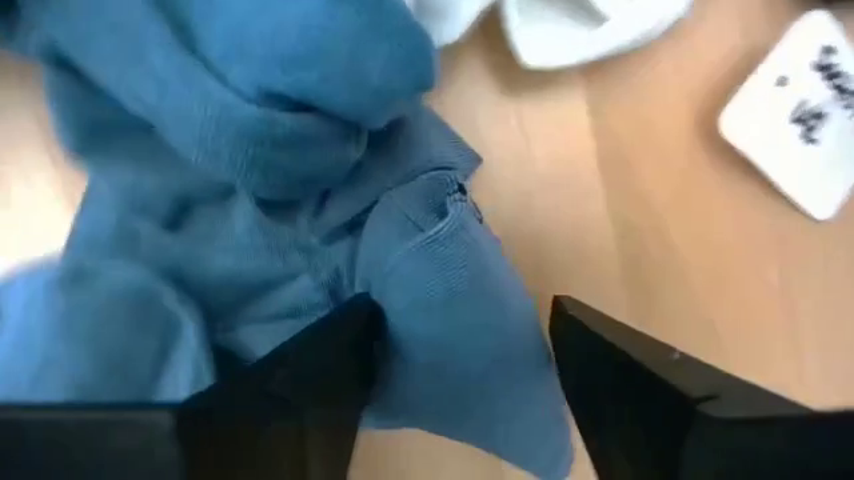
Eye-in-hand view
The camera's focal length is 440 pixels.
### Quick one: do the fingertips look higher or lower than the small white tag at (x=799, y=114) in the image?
lower

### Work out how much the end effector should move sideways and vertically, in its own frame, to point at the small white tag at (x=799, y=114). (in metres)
right by 0.091 m, up by 0.047 m

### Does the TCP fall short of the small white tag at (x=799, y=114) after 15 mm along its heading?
yes

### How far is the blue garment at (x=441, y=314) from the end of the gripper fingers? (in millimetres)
19 mm

